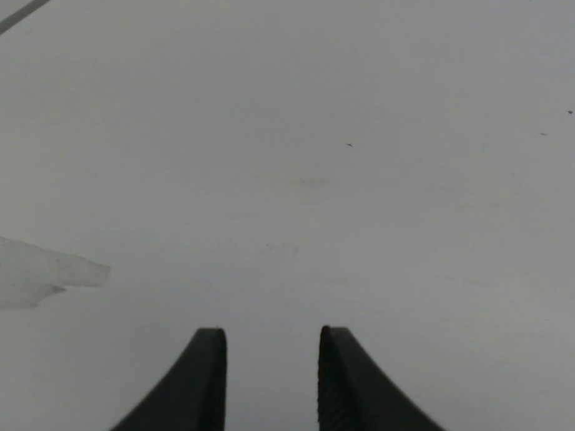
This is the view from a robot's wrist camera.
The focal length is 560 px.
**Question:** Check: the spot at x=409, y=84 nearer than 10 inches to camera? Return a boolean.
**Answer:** false

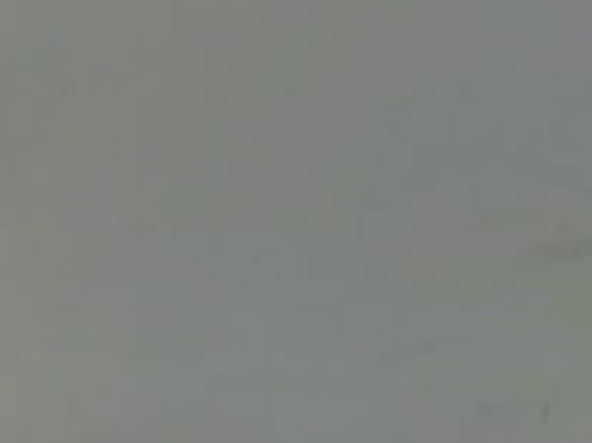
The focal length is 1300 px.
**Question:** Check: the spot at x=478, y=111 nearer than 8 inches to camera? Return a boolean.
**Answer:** false

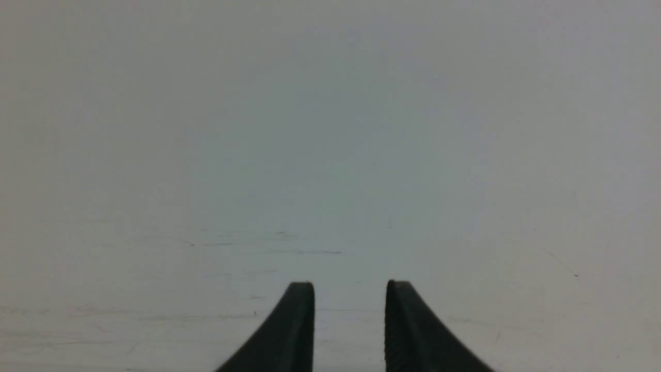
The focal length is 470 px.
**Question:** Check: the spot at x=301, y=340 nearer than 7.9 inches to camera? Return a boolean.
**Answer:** true

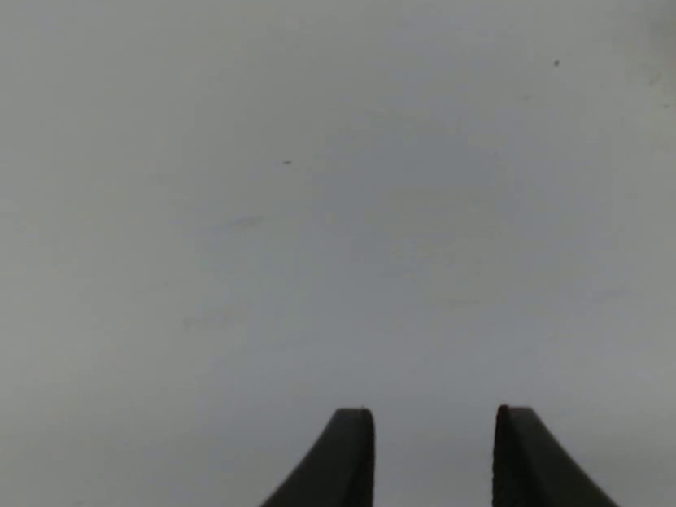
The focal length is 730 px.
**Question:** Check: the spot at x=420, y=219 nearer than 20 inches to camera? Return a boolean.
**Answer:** true

